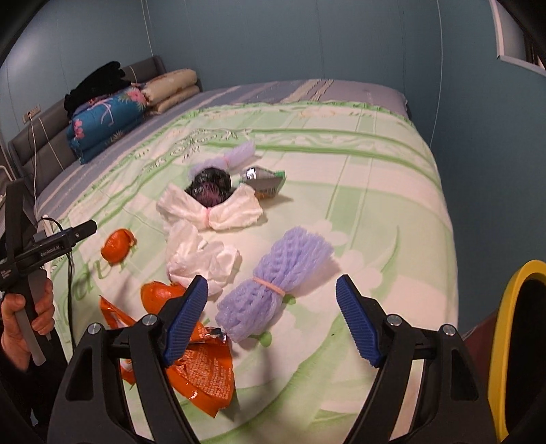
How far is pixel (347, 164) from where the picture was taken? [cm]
32.5 cm
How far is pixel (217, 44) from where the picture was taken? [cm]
129.8 cm
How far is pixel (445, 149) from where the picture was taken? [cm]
89.1 cm
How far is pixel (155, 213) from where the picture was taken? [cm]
34.6 cm
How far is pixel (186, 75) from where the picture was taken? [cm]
144.9 cm
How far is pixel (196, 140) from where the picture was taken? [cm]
55.8 cm
